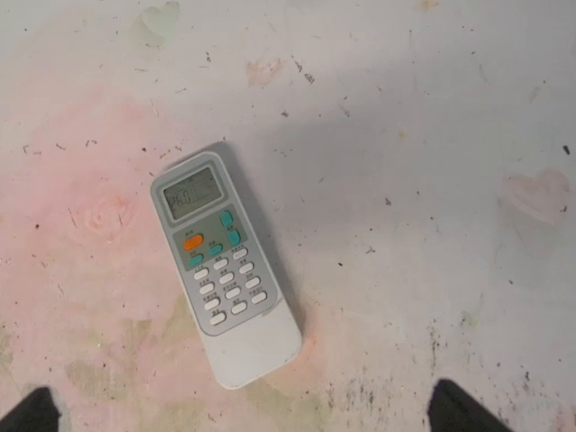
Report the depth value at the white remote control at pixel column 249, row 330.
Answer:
22.3 centimetres
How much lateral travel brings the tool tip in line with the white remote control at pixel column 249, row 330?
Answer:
right by 0.9 centimetres
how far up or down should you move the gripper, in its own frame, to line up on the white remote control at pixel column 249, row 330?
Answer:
down by 8.3 centimetres
